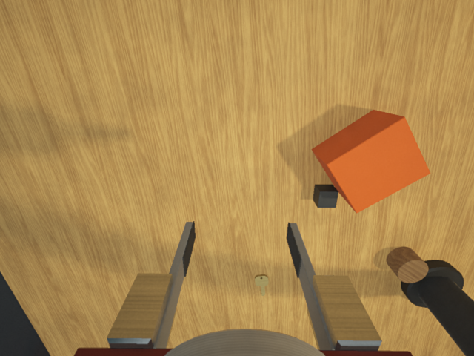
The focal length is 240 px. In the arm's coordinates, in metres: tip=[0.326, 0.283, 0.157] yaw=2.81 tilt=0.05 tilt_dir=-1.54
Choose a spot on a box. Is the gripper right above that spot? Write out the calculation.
Box: at (372, 159)
Where the gripper would land: (241, 145)
Offset right in the image: about 0.145 m
Offset up in the image: about 0.005 m, ignoring height (the point only appears below the landing spot because of the viewpoint)
Image right, in the arm's axes = (cos(yaw), sin(yaw)) = (cos(2.81), sin(2.81)) = (-0.946, 0.326)
Image up, in the arm's axes = (-sin(yaw), cos(yaw)) = (-0.326, -0.946)
Move = offset right * image right + offset up * image up = 0.145 * (-0.946, 0.326) + 0.005 * (-0.326, -0.946) = (-0.139, 0.043) m
New position = tip + move = (0.326, 0.283) + (-0.139, 0.043) = (0.187, 0.326) m
Length of the move = sqrt((-0.139)^2 + 0.043^2) = 0.145 m
Lined up (within 0.02 m)? 0.145 >= 0.02, so no
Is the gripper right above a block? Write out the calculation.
Block: at (325, 196)
Where the gripper would land: (241, 145)
Offset right in the image: about 0.117 m
Offset up in the image: about -0.062 m
Image right, in the arm's axes = (cos(yaw), sin(yaw)) = (cos(2.81), sin(2.81)) = (-0.946, 0.326)
Image up, in the arm's axes = (-sin(yaw), cos(yaw)) = (-0.326, -0.946)
Move = offset right * image right + offset up * image up = 0.117 * (-0.946, 0.326) + (-0.062) * (-0.326, -0.946) = (-0.090, 0.097) m
New position = tip + move = (0.326, 0.283) + (-0.090, 0.097) = (0.236, 0.380) m
Length of the move = sqrt((-0.090)^2 + 0.097^2) = 0.132 m
Lined up (within 0.02 m)? 0.132 >= 0.02, so no
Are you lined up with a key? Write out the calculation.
Key: at (261, 282)
Where the gripper would land: (241, 145)
Offset right in the image: about 0.040 m
Offset up in the image: about -0.242 m
Image right, in the arm's axes = (cos(yaw), sin(yaw)) = (cos(2.81), sin(2.81)) = (-0.946, 0.326)
Image up, in the arm's axes = (-sin(yaw), cos(yaw)) = (-0.326, -0.946)
Move = offset right * image right + offset up * image up = 0.040 * (-0.946, 0.326) + (-0.242) * (-0.326, -0.946) = (0.041, 0.242) m
New position = tip + move = (0.326, 0.283) + (0.041, 0.242) = (0.367, 0.525) m
Length of the move = sqrt(0.041^2 + 0.242^2) = 0.245 m
Lined up (within 0.02 m)? 0.245 >= 0.02, so no
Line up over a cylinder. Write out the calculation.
Cylinder: at (406, 265)
Where the gripper would land: (241, 145)
Offset right in the image: about 0.254 m
Offset up in the image: about -0.172 m
Image right, in the arm's axes = (cos(yaw), sin(yaw)) = (cos(2.81), sin(2.81)) = (-0.946, 0.326)
Image up, in the arm's axes = (-sin(yaw), cos(yaw)) = (-0.326, -0.946)
Move = offset right * image right + offset up * image up = 0.254 * (-0.946, 0.326) + (-0.172) * (-0.326, -0.946) = (-0.184, 0.246) m
New position = tip + move = (0.326, 0.283) + (-0.184, 0.246) = (0.142, 0.529) m
Length of the move = sqrt((-0.184)^2 + 0.246^2) = 0.307 m
Already lined up (within 0.02 m)? 0.307 >= 0.02, so no
